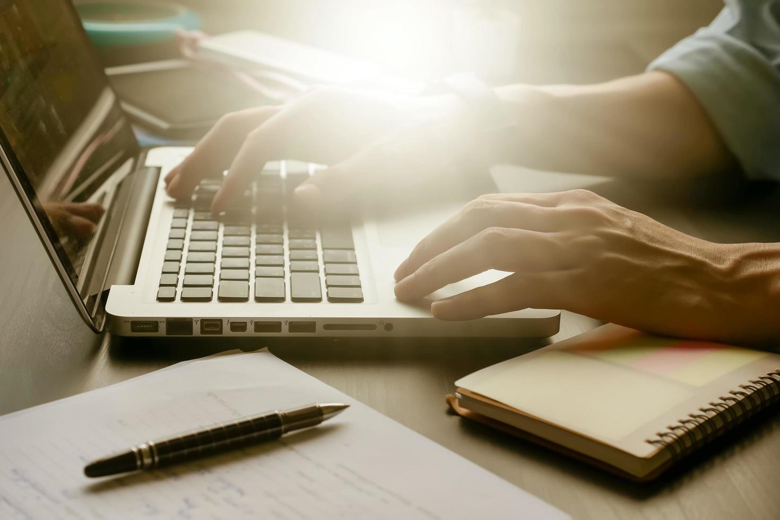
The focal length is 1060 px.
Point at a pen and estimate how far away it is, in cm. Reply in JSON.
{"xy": [213, 440], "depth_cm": 46.1}
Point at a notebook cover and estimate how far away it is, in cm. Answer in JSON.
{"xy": [549, 443], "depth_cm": 47.8}
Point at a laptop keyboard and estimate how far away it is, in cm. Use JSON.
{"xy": [258, 249], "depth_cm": 59.0}
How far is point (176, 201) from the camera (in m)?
0.652
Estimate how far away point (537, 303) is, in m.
0.535
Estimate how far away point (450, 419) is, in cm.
49.8
